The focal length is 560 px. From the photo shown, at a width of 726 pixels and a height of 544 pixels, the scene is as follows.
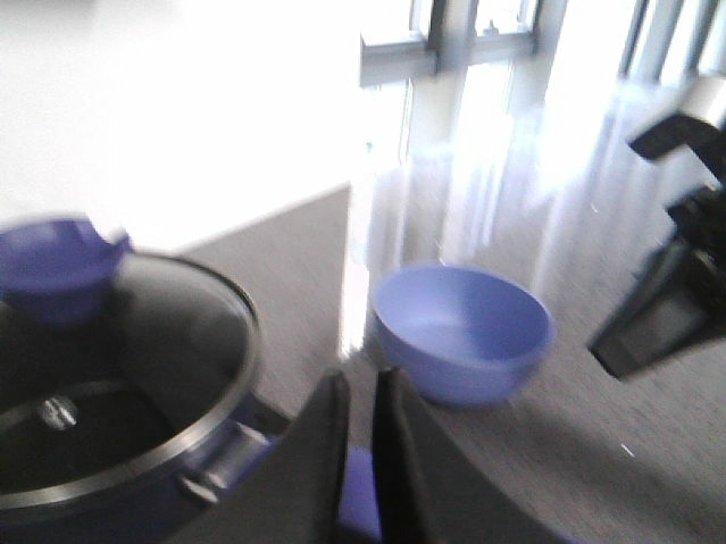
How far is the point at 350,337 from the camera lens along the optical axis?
526 millimetres

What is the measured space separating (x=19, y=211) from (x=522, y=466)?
49.6 centimetres

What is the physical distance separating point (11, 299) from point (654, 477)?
16.69 inches

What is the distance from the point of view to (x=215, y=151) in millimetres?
608

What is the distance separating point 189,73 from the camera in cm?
54.2

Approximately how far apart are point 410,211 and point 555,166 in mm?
399

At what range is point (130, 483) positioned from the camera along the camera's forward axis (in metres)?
0.220

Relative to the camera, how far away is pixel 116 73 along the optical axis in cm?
48.3

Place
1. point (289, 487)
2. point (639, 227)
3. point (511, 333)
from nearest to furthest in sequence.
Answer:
1. point (289, 487)
2. point (511, 333)
3. point (639, 227)

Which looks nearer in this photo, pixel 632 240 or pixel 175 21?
pixel 175 21

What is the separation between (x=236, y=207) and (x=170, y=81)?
0.178 meters

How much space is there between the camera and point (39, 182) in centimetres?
46.7

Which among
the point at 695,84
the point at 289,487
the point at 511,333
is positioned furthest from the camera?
the point at 511,333

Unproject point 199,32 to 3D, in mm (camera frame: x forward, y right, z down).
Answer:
(532, -157, -230)

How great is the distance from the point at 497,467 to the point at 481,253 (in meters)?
0.646

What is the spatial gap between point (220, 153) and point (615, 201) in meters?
0.640

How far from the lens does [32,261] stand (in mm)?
246

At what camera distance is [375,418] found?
10.3 centimetres

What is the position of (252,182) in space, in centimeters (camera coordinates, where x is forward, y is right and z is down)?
(67.6, -13.4, -10.9)

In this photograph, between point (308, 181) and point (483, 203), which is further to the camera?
point (483, 203)

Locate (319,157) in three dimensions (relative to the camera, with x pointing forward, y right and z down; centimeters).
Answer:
(76.5, -5.9, -15.8)

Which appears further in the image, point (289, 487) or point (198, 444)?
point (198, 444)

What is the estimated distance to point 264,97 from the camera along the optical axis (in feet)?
2.083
